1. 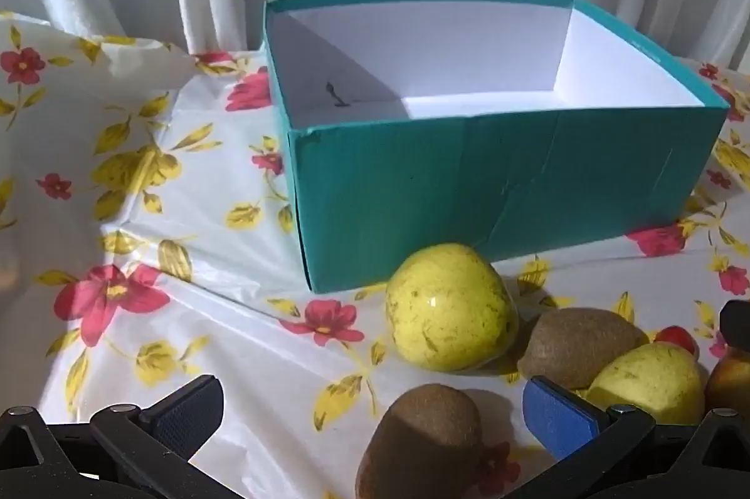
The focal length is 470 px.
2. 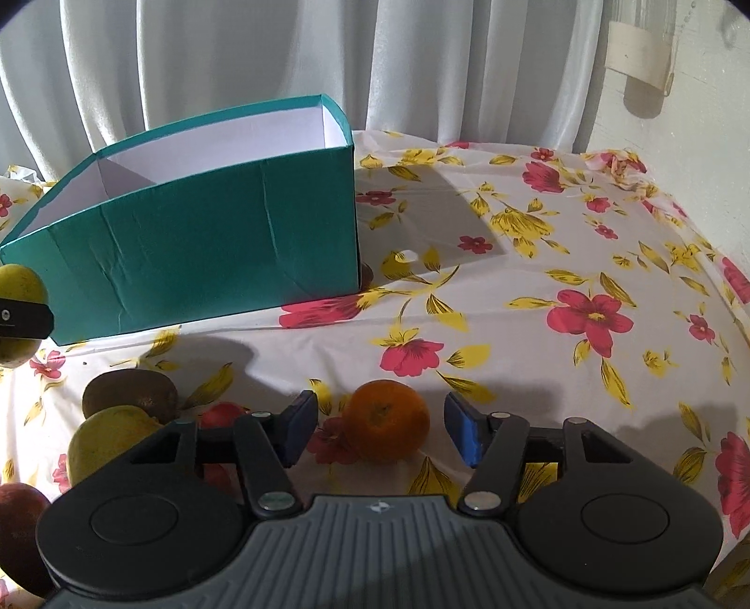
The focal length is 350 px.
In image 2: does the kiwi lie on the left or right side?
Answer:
left
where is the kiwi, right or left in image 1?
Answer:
right
